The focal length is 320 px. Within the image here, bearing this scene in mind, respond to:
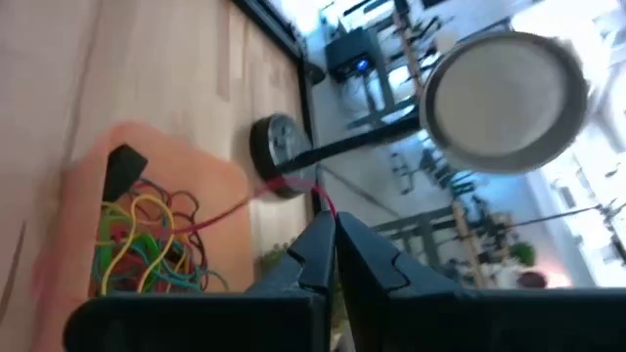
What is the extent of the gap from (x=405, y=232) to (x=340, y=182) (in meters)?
0.887

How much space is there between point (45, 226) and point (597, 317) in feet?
0.883

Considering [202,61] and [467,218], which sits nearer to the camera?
[202,61]

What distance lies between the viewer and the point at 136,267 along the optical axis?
221 mm

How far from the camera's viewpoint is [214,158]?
268mm

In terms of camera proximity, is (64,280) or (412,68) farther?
(412,68)

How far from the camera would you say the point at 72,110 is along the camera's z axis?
0.803 ft

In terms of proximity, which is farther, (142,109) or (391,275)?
(142,109)

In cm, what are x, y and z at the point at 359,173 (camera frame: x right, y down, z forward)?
(49.8, -0.6, 331.3)

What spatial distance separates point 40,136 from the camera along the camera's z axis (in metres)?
0.221

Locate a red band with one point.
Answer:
[327, 198]

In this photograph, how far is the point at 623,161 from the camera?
3.304m

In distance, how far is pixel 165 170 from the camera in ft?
0.869

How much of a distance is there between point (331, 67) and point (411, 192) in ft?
5.945

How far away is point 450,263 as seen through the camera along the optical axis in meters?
2.892

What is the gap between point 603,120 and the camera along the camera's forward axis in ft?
11.120

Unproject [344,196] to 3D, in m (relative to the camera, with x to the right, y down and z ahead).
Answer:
(0.293, 0.193, 2.813)

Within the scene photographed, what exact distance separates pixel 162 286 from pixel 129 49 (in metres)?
0.230
